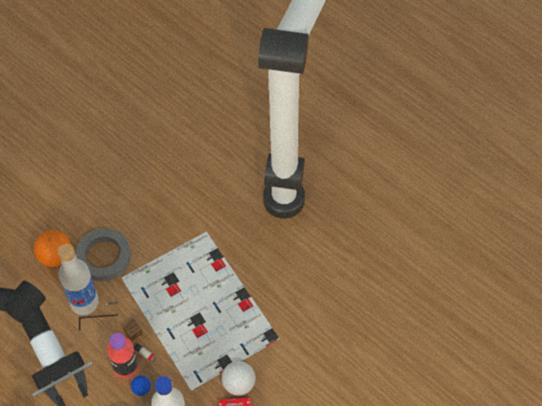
distance from the bottle @ <122, 356> to point <205, 247> is roughly 0.34m
Of point <294, 89> and point <525, 117>, the one in front from the camera's view is point <294, 89>.
Comparing how far point <60, 353> and point <205, 247> are from the camera, the farther is point <205, 247>.
For the bottle @ <122, 356> versus point <527, 172>, the deeper object is point <527, 172>.
The range from the camera to point <168, 245> is 2.24m.
The vector from point <294, 89> to point <60, 353> has a length of 0.64m.
The vector from point <168, 245> to point <525, 117> has a length of 0.88m.
In this image, the depth of point <206, 284> is roughly 2.19m.
